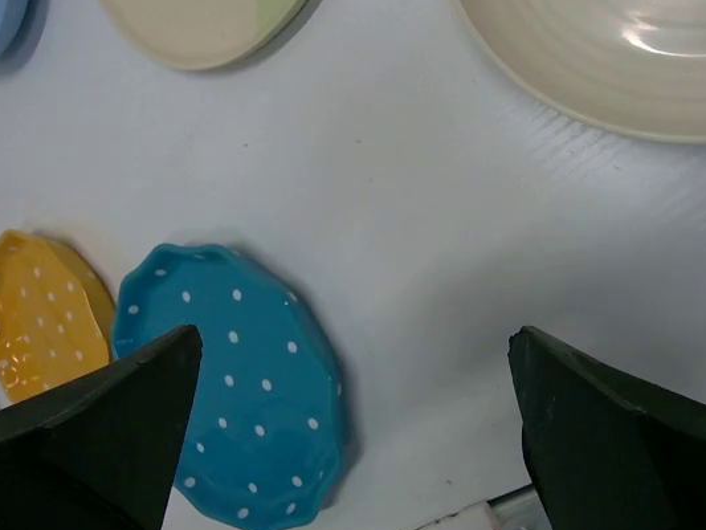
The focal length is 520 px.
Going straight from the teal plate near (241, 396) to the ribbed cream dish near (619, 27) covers 11.2 inches.
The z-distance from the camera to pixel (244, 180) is 12.0 inches.
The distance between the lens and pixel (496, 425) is 10.0 inches.
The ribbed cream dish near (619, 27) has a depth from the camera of 7.4 inches.
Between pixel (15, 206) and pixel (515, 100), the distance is 16.9 inches.
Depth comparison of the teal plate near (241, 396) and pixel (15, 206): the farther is pixel (15, 206).
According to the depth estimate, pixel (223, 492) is 14.4 inches from the camera.
